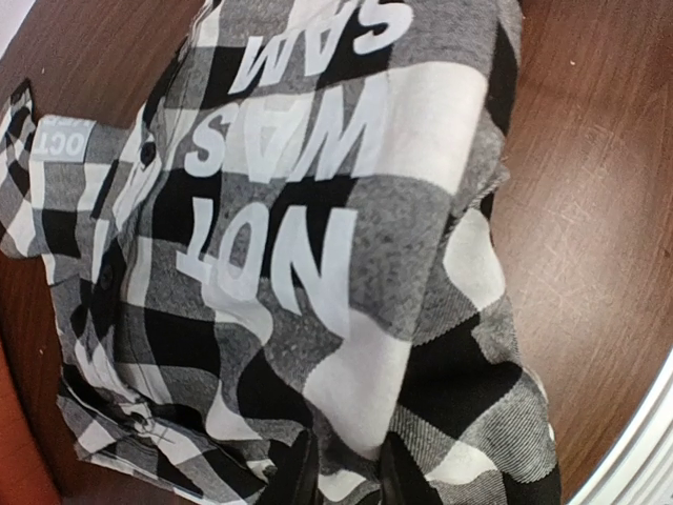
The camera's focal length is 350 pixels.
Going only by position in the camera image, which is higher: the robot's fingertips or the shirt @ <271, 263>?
The shirt @ <271, 263>
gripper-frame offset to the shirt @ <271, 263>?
Left: 0.025 m, up: 0.040 m, forward: 0.039 m
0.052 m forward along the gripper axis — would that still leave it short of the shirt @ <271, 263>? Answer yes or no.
No
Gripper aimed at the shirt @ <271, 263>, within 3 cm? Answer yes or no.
No
